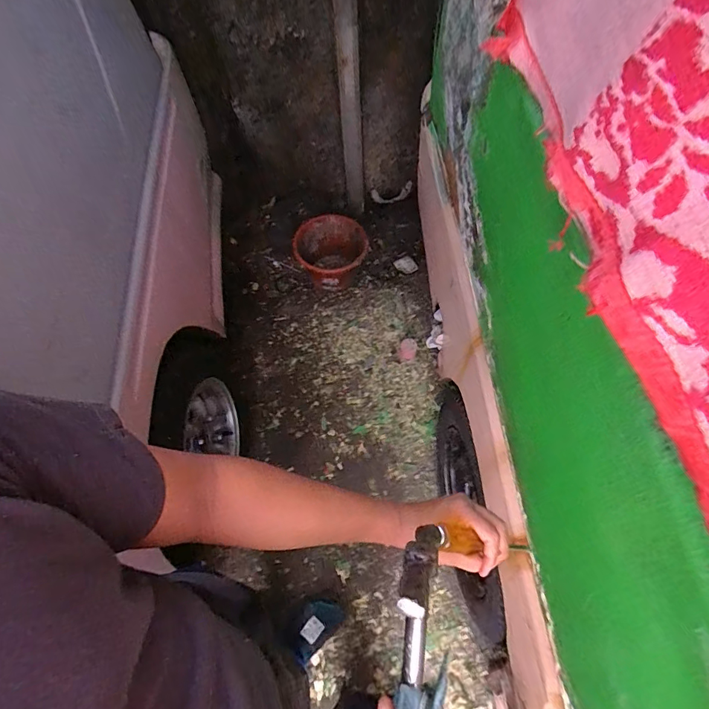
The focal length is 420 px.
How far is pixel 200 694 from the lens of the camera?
0.884 ft

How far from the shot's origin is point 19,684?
0.558ft

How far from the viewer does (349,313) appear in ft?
5.197

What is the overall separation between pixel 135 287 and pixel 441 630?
1.161 metres

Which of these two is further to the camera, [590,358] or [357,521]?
[357,521]

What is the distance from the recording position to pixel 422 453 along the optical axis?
132.3cm

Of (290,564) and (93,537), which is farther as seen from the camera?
(290,564)

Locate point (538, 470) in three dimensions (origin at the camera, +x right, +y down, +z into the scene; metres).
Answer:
(0.225, 0.141, 0.510)

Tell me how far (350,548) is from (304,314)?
824mm

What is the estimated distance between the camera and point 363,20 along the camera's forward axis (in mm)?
1201

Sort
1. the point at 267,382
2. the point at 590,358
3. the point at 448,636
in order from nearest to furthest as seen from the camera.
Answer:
1. the point at 590,358
2. the point at 448,636
3. the point at 267,382

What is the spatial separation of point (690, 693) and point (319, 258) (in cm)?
150.1

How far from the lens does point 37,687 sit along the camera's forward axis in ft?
0.572

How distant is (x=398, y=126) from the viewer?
154.3cm

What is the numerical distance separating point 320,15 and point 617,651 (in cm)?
151.2

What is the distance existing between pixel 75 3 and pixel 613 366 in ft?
2.837

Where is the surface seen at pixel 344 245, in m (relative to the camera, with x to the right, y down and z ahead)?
(-0.038, -0.417, 1.596)

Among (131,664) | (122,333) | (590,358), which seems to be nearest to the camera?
(131,664)

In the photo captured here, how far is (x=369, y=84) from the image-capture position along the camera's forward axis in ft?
4.536

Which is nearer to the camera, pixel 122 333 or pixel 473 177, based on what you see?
pixel 473 177

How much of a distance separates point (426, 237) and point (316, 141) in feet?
2.585

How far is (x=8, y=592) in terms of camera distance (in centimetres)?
18.4

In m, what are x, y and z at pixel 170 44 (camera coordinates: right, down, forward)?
(-0.467, -0.785, 1.057)
